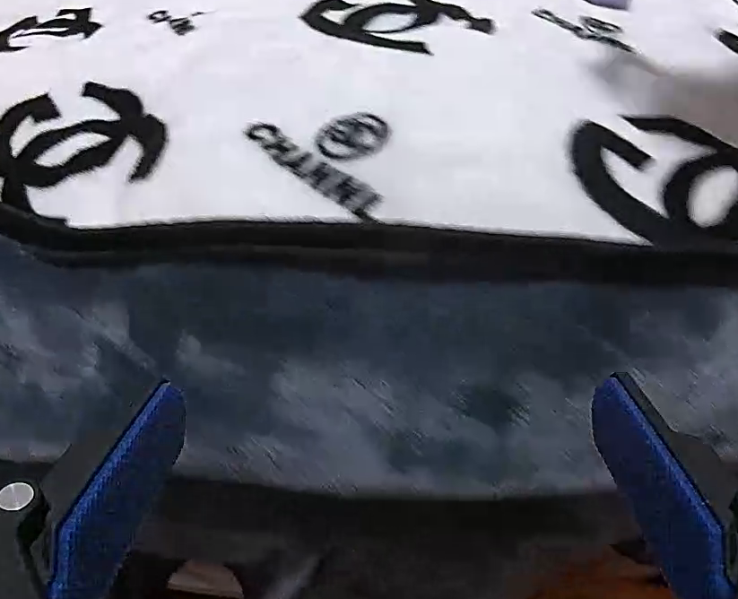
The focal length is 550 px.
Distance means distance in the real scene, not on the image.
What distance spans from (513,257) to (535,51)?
149mm

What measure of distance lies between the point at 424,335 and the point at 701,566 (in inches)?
4.08

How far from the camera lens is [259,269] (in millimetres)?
164

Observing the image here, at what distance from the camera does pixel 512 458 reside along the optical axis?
0.500 feet

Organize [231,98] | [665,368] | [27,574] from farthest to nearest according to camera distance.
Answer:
[231,98]
[665,368]
[27,574]

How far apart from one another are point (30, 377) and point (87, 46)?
235 mm

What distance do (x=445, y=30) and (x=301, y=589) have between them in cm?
27.8

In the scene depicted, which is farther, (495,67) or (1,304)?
(495,67)

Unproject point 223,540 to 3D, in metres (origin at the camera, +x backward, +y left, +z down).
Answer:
(-0.181, 0.052, 0.087)

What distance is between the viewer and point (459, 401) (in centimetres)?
15.4

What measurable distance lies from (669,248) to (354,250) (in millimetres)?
102

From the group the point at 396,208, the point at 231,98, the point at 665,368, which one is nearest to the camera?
the point at 665,368

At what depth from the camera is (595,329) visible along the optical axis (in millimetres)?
156

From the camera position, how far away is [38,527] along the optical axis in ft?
0.23

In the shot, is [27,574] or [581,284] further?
[581,284]

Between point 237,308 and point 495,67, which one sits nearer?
point 237,308

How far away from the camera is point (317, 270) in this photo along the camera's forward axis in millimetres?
164

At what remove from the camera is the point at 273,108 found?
0.22 metres

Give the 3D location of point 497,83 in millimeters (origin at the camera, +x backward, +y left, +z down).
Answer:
(-227, -57, -95)

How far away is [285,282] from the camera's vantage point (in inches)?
6.40

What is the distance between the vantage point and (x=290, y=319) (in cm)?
15.9

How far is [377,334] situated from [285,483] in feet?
0.17

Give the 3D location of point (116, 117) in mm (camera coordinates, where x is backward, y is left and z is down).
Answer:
(-231, 121, -83)
